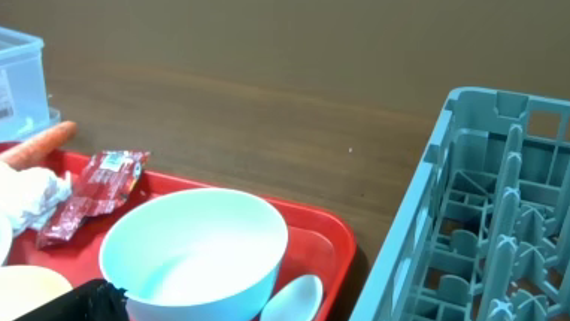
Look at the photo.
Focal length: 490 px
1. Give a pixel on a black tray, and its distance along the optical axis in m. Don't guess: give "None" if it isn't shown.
None
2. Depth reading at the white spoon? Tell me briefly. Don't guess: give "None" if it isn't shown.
Close to 0.326 m.
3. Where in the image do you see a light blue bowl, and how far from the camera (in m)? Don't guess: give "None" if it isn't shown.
(193, 262), 0.380 m
